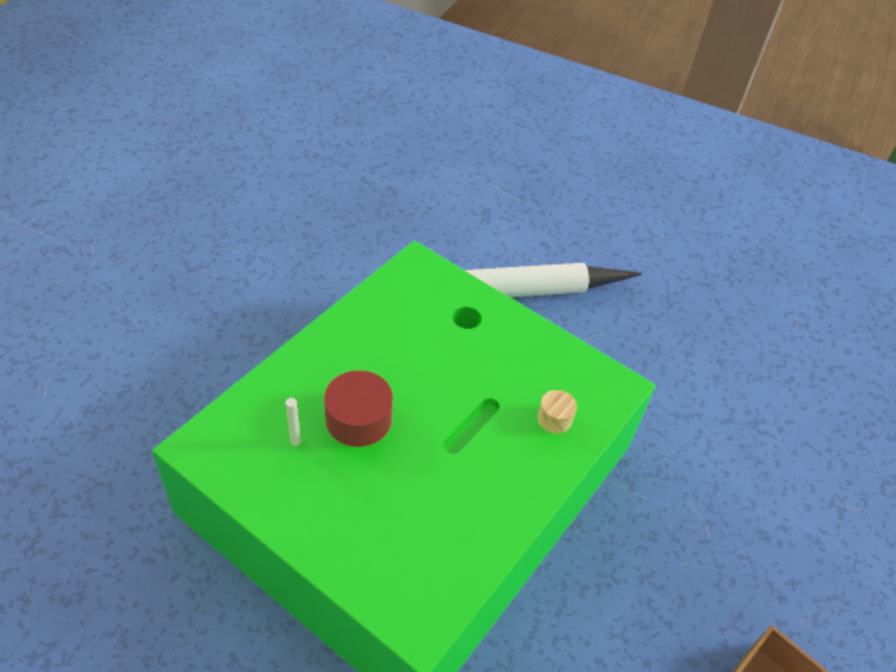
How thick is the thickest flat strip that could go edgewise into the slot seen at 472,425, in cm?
0.9cm
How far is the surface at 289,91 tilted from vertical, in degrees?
90°
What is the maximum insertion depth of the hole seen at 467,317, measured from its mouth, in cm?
1.5cm
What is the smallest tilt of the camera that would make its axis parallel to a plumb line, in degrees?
41°
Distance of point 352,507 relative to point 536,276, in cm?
20.7cm
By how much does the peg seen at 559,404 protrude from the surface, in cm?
1.2cm
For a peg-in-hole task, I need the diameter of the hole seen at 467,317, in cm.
1.5cm
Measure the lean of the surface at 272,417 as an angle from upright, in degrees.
90°
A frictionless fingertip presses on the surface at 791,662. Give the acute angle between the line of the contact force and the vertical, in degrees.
90°
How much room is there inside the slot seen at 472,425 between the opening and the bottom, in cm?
0.5cm
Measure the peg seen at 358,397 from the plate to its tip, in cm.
1.7cm
